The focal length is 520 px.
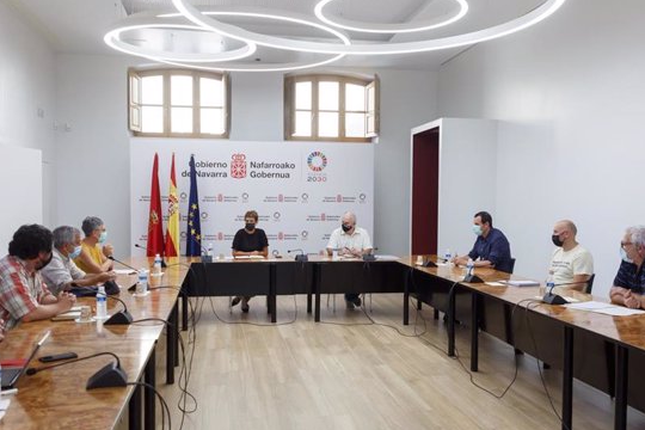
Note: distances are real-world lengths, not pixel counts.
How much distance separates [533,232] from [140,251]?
5.39 meters

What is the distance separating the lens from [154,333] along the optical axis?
96.2 inches

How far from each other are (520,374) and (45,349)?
11.0 ft

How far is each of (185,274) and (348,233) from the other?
230cm

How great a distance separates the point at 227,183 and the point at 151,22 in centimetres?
311

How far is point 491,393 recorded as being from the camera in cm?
363

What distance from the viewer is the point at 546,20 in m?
5.88

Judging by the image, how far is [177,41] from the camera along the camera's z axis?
706 centimetres

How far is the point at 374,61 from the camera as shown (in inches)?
319

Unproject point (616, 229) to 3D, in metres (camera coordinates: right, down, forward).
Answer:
(2.66, 0.13, 4.83)

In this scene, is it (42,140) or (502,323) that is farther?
(42,140)

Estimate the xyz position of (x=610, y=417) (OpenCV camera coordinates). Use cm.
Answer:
(175, 123, 325)

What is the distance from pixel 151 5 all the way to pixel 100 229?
11.4 feet

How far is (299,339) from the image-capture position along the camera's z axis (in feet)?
16.0

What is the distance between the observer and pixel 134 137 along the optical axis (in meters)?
7.52

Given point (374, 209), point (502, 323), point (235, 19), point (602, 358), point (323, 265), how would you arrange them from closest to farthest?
point (602, 358) < point (502, 323) < point (323, 265) < point (235, 19) < point (374, 209)

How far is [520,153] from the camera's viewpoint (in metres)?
6.42

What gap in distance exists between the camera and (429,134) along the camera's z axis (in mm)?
7809

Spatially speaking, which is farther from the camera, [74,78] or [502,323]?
[74,78]

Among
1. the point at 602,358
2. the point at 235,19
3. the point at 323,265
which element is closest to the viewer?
the point at 602,358

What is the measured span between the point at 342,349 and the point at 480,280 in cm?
133

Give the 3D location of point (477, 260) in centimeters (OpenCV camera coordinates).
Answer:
(153, 46, 524)

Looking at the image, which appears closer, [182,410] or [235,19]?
[182,410]
